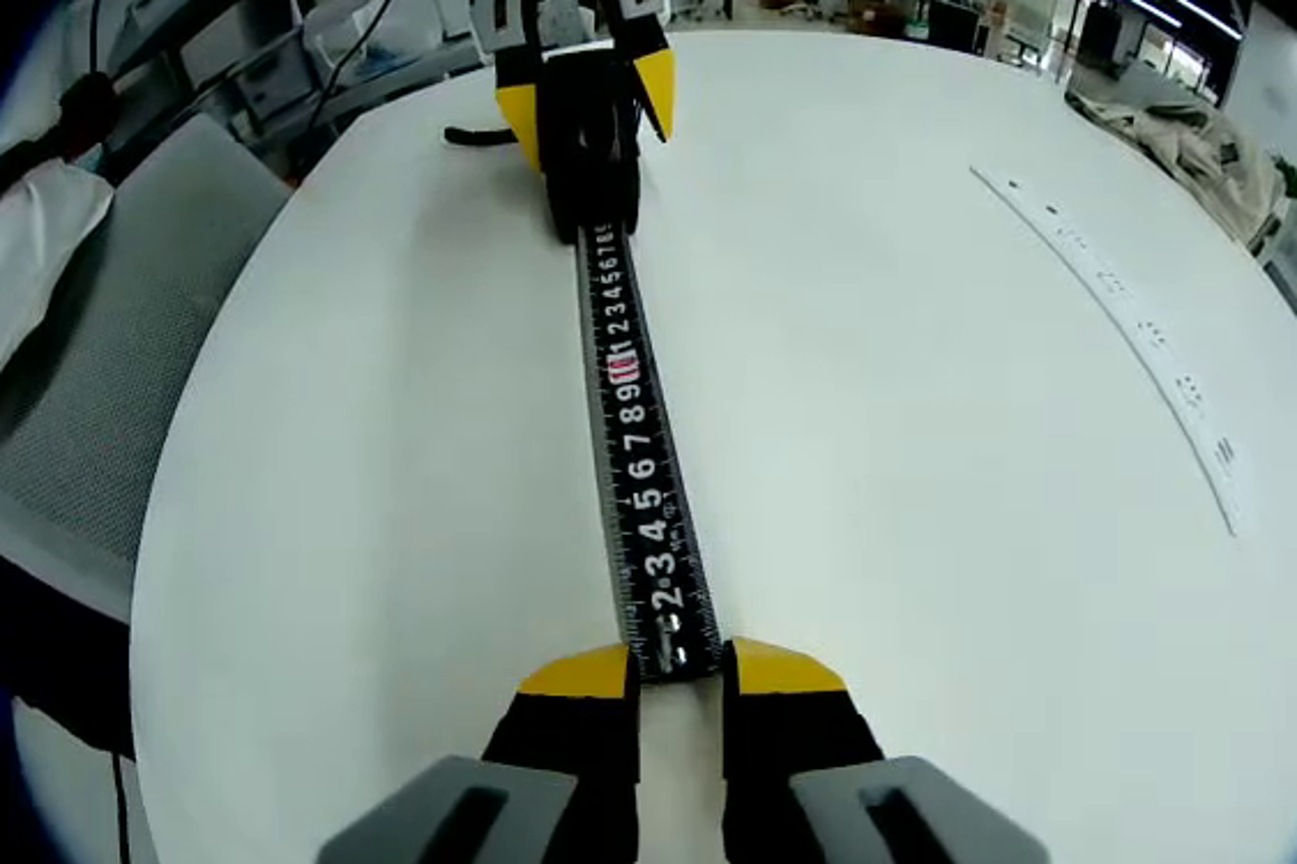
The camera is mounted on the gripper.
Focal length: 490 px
Operator: I need to know whether the tape measure is narrow enough for fingers that open to 4 cm. Is it?
Robot: yes
Operator: Which way must the white power strip move to reach the tape measure, left or right?
Robot: left
Operator: Does sliding the tape measure across to the white power strip bring it closer to the camera or take it farther from the camera?
Robot: farther
Operator: To drag the tape measure across to the white power strip, does it go up or down in the image?
Robot: up
